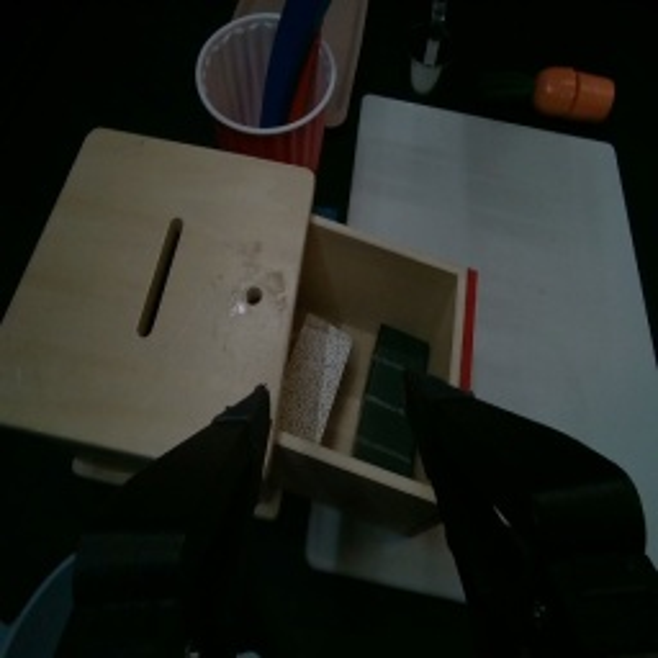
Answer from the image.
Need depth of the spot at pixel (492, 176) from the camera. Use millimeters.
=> 406
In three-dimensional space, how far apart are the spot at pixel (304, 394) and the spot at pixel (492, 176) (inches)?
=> 10.7
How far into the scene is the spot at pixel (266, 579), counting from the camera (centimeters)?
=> 27.3
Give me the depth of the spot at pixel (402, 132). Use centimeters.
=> 41.9
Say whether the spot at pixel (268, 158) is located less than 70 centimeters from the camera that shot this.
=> Yes
